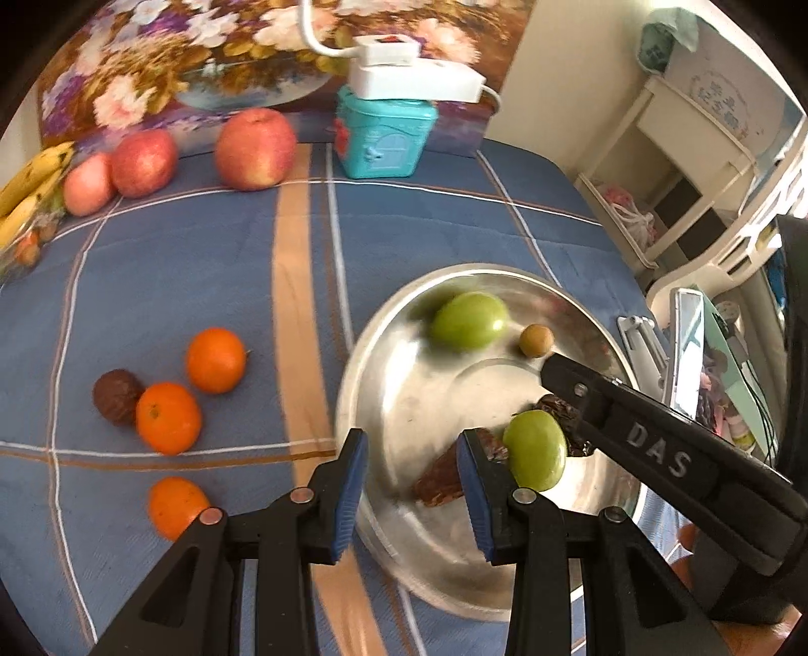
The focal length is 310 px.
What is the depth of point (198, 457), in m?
0.14
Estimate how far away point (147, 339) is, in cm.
14.6
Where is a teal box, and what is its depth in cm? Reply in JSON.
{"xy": [380, 140], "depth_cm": 21.8}
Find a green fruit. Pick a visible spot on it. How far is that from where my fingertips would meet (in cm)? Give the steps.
Where the fingertips would meet: pixel (408, 435), depth ≈ 13.1 cm
Green fruit: pixel (472, 320), depth ≈ 18.2 cm
Forward = object depth - fingertip depth = 18.2 - 13.1 = 5.1 cm
Right of the fingertips ≈ 3.9 cm
Down from the fingertips ≈ -5.5 cm
Straight-line distance = sqrt(forward^2 + right^2 + down^2) = sqrt(5.1^2 + 3.9^2 + (-5.5)^2) = 8.5 cm
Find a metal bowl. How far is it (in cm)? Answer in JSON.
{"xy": [413, 395], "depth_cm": 18.4}
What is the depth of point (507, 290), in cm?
21.3
